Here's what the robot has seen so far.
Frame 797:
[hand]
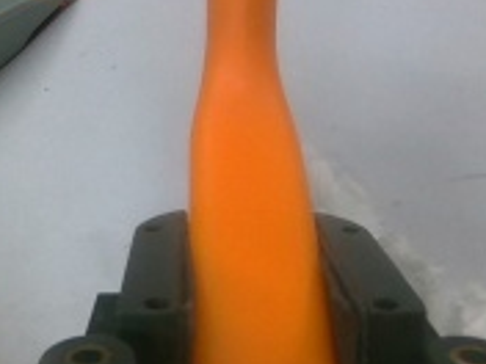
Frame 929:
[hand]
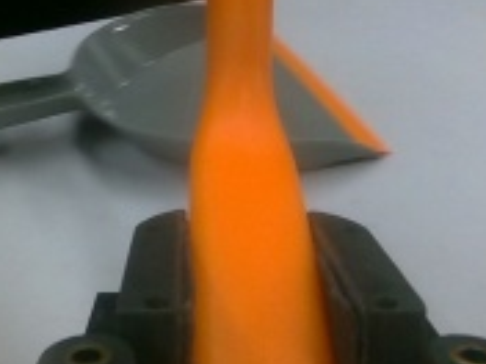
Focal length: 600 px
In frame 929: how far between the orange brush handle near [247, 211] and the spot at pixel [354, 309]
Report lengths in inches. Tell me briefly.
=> Close to 0.9 inches.
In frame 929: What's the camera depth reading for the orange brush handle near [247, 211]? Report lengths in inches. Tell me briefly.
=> I'd estimate 3.6 inches.
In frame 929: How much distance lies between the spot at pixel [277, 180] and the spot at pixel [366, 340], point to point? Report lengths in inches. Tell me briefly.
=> My estimate is 1.2 inches.
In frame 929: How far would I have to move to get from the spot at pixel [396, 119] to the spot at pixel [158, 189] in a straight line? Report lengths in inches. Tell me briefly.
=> Close to 5.7 inches.
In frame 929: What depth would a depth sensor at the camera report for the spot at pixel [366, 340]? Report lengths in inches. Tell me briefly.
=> Depth: 3.0 inches.
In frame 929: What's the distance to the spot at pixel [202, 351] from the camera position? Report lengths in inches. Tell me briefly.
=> Depth: 3.2 inches.
